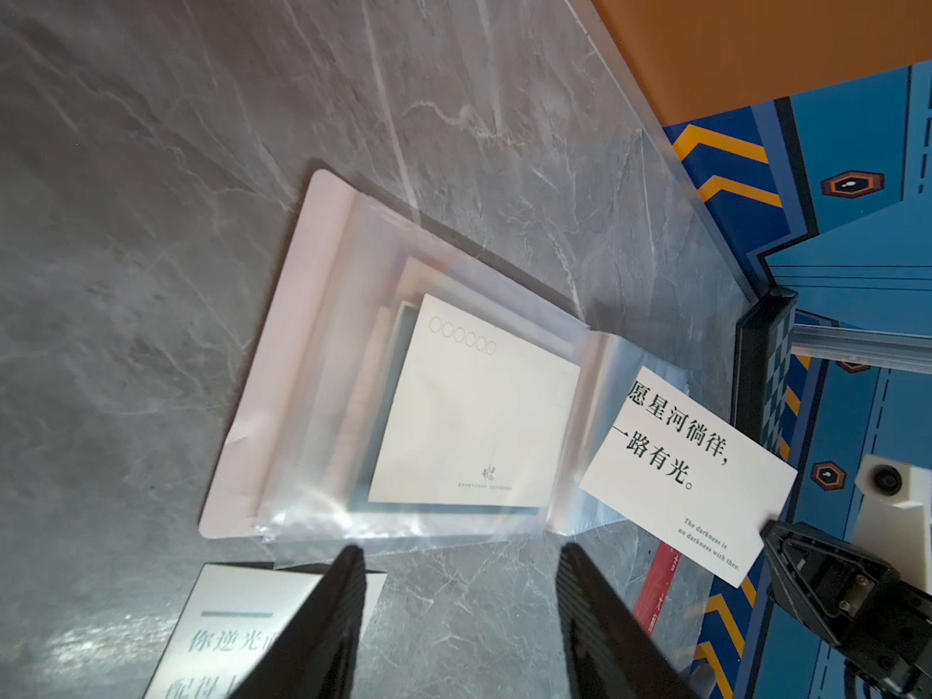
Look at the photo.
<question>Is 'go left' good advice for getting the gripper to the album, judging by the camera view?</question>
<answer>yes</answer>
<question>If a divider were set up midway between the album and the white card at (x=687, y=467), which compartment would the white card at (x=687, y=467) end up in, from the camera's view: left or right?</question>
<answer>right</answer>
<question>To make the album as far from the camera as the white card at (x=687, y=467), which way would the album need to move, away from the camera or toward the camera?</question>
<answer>away from the camera</answer>
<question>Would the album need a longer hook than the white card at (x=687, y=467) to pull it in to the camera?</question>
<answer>no</answer>
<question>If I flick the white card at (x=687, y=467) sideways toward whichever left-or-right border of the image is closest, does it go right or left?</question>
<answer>right</answer>
